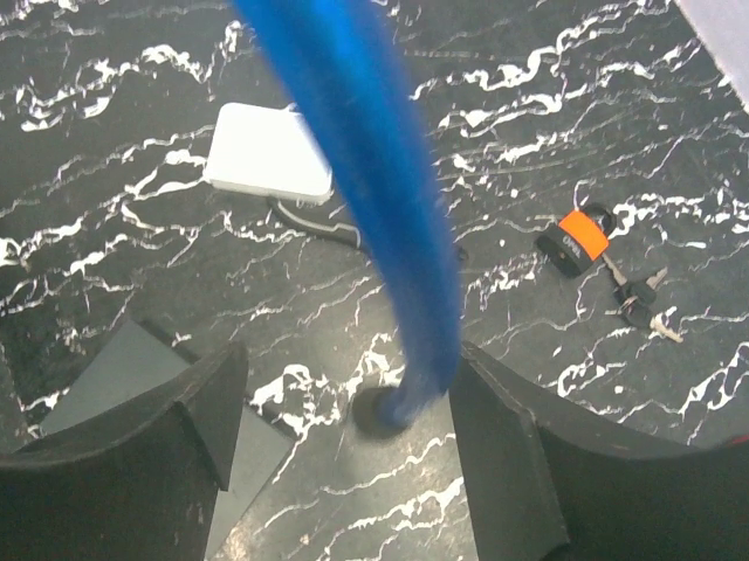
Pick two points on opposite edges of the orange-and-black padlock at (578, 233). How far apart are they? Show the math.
Actual span ~ 4.3 cm
Opposite edges: (563, 218), (600, 255)
Apparent span = sqrt((600 - 563)**2 + (255 - 218)**2) = 52 px
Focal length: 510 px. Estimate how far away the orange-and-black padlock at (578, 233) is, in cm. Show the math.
Depth = focal length * actual span / apparent span = 510 * 4.3 / 52 = 42.2 cm
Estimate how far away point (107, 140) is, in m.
0.444
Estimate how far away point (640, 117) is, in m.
0.478
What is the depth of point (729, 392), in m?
0.425
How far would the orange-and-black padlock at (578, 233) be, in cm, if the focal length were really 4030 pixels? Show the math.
Depth = focal length * actual span / apparent span = 4030 * 4.3 / 52 = 333.2 cm
